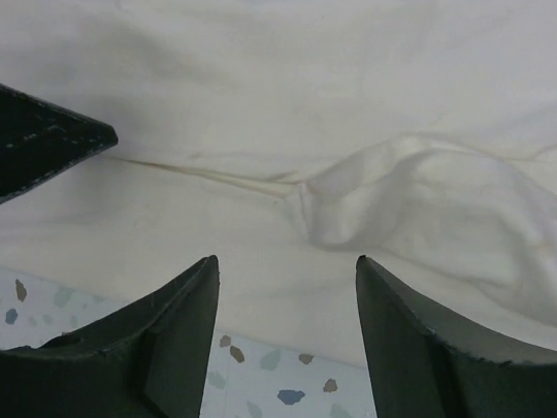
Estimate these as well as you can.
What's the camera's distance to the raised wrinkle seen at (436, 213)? 25 cm
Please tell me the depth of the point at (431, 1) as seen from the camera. 25 cm
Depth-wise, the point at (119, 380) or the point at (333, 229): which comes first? the point at (119, 380)
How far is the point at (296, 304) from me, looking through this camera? 28 cm
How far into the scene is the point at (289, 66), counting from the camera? 28 cm
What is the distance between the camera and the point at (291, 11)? 27 cm
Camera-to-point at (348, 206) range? 27 cm
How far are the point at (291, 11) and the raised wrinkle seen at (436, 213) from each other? 16 cm
